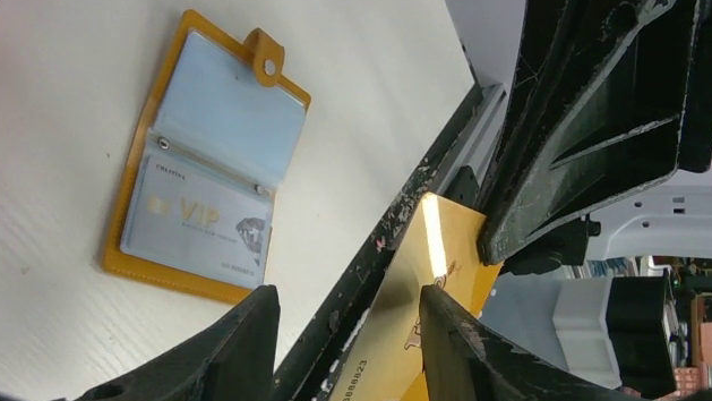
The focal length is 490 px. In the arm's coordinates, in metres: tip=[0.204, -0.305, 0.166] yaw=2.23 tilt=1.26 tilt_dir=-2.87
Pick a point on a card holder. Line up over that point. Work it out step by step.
Card holder: pixel (224, 109)
Going straight down, the gripper lands at: (115, 307)
Gap right in the image ≈ 0.046 m
Gap up in the image ≈ 0.118 m
Image right, in the arm's axes = (cos(yaw), sin(yaw)) = (cos(2.23), sin(2.23)) = (-0.612, 0.790)
Image up, in the arm's axes = (-sin(yaw), cos(yaw)) = (-0.790, -0.612)
Move = gap right × image right + gap up × image up = 0.046 × (-0.612, 0.790) + 0.118 × (-0.790, -0.612) = (-0.121, -0.036) m
New position = tip + move = (0.204, -0.305) + (-0.121, -0.036) = (0.083, -0.341) m
Distance to move = √((-0.121)² + (-0.036)²) = 0.126 m
Lined up before moving (within 0.02 m)? 0.126 ≥ 0.02, so no
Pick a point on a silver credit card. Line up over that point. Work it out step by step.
Silver credit card: pixel (197, 216)
Going straight down, the gripper lands at: (115, 307)
Gap right in the image ≈ 0.040 m
Gap up in the image ≈ 0.053 m
Image right, in the arm's axes = (cos(yaw), sin(yaw)) = (cos(2.23), sin(2.23)) = (-0.612, 0.790)
Image up, in the arm's axes = (-sin(yaw), cos(yaw)) = (-0.790, -0.612)
Move = gap right × image right + gap up × image up = 0.040 × (-0.612, 0.790) + 0.053 × (-0.790, -0.612) = (-0.066, -0.001) m
New position = tip + move = (0.204, -0.305) + (-0.066, -0.001) = (0.138, -0.306) m
Distance to move = √((-0.066)² + (-0.001)²) = 0.066 m
Lined up before moving (within 0.02 m)? 0.066 ≥ 0.02, so no
